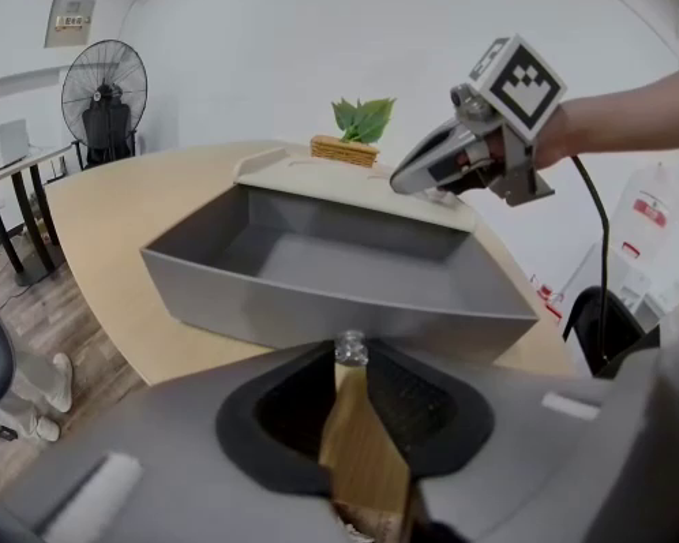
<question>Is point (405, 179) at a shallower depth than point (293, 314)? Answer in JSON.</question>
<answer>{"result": false}</answer>
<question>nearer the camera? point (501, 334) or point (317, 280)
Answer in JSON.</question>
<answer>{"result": "point (501, 334)"}</answer>
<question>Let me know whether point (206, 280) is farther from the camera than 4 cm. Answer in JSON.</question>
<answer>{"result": true}</answer>
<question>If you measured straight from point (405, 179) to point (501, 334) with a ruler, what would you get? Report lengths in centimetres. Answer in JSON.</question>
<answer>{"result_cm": 16.6}</answer>
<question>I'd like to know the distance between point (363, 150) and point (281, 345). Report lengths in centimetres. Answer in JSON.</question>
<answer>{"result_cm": 34.6}</answer>
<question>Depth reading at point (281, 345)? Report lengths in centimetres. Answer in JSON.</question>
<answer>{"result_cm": 12.8}</answer>
